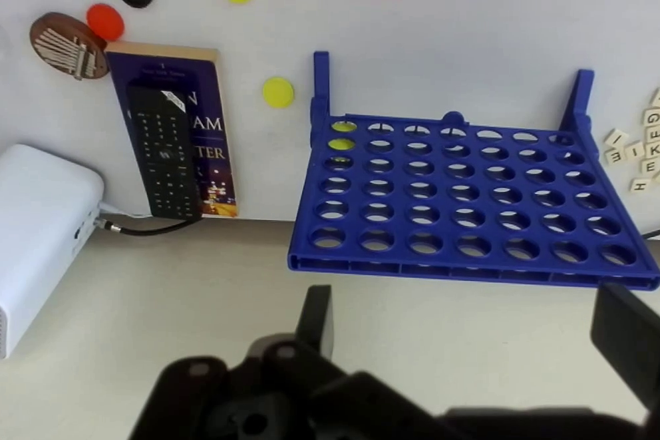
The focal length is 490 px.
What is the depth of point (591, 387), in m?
0.548
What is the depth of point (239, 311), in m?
0.580
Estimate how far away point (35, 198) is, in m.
0.514
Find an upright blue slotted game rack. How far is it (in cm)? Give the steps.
Position in the image: (443, 194)
Endpoints: (309, 161), (610, 181)
Apparent size = √((610 − 309)² + (181 − 161)²) = 302 px
Physical size ≈ 25.5 cm
Distance = focal length × physical size ÷ apparent size = 490 × 25.5 ÷ 302 = 41.4 cm
